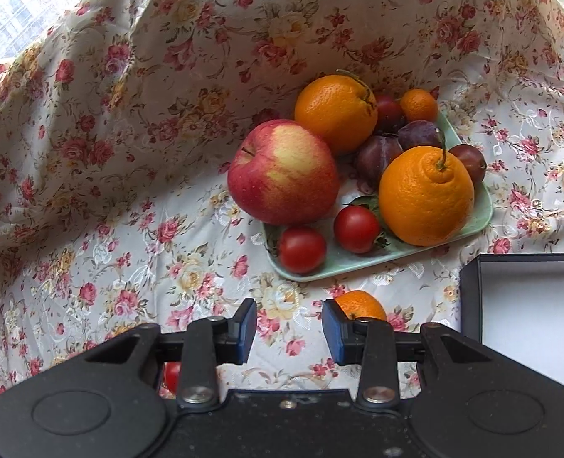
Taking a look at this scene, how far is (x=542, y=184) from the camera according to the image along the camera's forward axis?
212mm

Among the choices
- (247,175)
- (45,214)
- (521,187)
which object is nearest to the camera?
(247,175)

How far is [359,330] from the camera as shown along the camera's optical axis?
0.093 meters

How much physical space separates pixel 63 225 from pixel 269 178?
0.286 metres

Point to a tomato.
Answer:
(171, 375)

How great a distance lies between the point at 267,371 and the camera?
206mm

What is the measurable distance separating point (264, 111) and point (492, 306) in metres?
0.250

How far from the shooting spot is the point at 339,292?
0.722 feet

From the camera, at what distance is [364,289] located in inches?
8.54

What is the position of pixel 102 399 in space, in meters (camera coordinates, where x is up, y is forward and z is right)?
(-0.034, 0.048, -0.037)

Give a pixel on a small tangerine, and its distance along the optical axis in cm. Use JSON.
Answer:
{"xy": [358, 306], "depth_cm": 18.3}

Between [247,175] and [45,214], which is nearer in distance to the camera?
[247,175]

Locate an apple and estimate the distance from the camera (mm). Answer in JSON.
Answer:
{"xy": [284, 171], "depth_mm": 185}

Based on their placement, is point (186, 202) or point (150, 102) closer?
point (150, 102)

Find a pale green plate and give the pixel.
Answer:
(476, 216)

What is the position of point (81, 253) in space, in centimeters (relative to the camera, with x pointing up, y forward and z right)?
(-2.6, 28.5, -21.7)

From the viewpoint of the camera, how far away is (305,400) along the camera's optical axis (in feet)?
0.182

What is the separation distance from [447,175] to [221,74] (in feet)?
0.606

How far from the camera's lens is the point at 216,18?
0.188 metres

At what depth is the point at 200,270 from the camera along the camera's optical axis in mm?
247

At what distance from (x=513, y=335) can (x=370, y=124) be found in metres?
0.196
